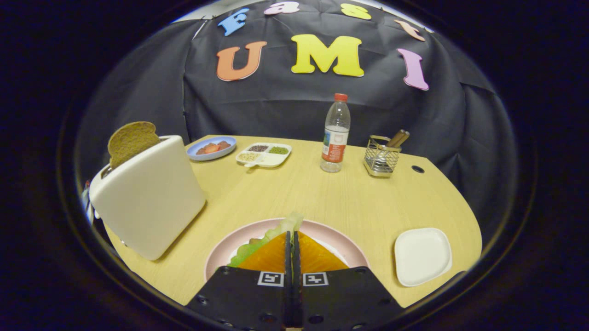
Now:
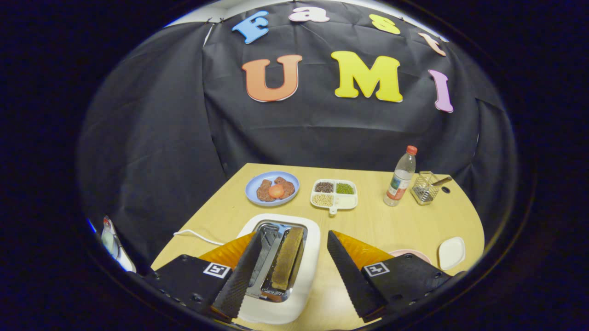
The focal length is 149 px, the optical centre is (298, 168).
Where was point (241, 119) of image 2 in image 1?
[209, 96]
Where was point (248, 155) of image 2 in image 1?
[211, 127]
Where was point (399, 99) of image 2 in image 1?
[360, 73]
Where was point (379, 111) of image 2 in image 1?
[338, 85]
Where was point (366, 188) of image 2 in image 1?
[305, 153]
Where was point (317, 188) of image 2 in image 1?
[250, 149]
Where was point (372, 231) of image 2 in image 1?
[285, 190]
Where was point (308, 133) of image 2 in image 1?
[263, 107]
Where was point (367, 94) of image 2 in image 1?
[324, 69]
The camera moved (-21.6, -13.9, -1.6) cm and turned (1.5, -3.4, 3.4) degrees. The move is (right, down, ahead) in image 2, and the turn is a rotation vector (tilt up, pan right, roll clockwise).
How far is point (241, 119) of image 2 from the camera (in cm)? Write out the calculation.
In image 1: (209, 96)
Lens distortion: too large to triangulate
Depth by eye ≈ 73.7 cm
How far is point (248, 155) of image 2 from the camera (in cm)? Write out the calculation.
In image 1: (211, 127)
Lens distortion: too large to triangulate
Depth by eye ≈ 86.6 cm
